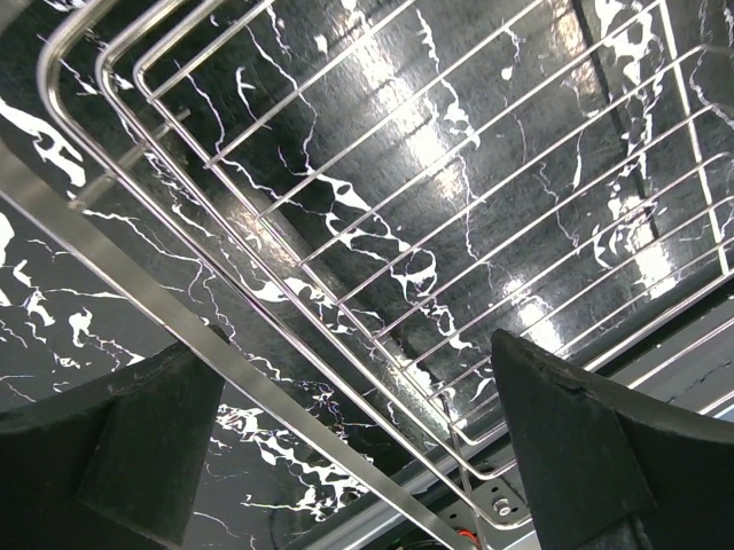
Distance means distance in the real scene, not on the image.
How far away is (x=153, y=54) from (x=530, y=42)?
0.17 m

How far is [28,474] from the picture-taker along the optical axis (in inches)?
2.37

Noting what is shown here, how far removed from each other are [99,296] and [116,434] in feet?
0.55

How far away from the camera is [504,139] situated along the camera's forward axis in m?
0.23

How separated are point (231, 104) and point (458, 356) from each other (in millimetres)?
200

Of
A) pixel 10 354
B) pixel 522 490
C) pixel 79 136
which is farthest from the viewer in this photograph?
pixel 522 490

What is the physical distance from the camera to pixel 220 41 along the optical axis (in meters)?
0.18

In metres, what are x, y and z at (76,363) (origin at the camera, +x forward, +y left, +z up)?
(0.236, 0.156, -0.045)

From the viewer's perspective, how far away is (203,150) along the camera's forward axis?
0.20 metres

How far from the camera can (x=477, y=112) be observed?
22.2cm

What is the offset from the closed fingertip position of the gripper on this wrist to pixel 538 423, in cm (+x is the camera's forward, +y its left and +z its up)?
(-3.8, -4.5, -1.7)

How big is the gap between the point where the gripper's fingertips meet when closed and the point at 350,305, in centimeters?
10.8

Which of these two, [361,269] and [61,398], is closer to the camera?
[61,398]

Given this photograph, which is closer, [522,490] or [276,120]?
[276,120]

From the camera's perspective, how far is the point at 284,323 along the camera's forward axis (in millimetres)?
252

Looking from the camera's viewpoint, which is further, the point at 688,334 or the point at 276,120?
the point at 688,334

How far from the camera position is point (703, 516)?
0.06 meters

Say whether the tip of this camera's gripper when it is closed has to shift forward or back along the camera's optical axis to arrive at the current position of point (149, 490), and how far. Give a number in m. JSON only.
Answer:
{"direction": "back", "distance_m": 0.055}

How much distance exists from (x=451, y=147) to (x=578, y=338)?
0.563 feet

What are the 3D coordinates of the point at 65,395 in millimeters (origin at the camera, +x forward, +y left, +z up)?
(87, 60, -23)

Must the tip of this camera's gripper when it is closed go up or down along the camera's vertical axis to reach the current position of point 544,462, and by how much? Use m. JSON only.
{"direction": "down", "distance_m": 0.026}

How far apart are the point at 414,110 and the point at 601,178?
0.12 metres

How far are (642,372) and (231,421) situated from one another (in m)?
0.30

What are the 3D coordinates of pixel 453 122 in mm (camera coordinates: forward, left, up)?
(221, -42, 78)

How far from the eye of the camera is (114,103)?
0.600ft

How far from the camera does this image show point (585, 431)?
8.8 centimetres

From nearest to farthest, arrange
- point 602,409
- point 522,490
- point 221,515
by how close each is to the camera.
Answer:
1. point 602,409
2. point 221,515
3. point 522,490
